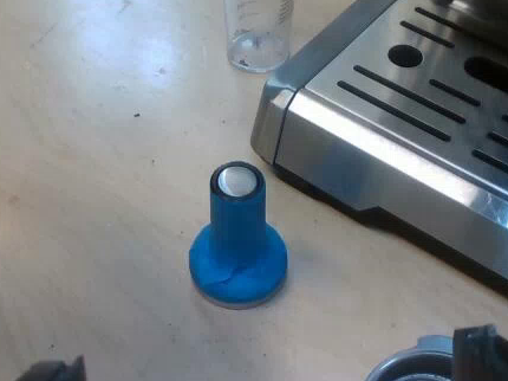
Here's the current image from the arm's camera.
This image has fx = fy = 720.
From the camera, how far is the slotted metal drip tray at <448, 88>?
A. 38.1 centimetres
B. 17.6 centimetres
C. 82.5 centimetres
A
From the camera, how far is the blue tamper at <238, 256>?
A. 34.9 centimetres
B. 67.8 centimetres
A
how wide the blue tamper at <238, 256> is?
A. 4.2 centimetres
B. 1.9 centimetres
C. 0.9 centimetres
A
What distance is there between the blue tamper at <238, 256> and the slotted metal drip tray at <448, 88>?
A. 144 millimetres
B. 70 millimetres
A
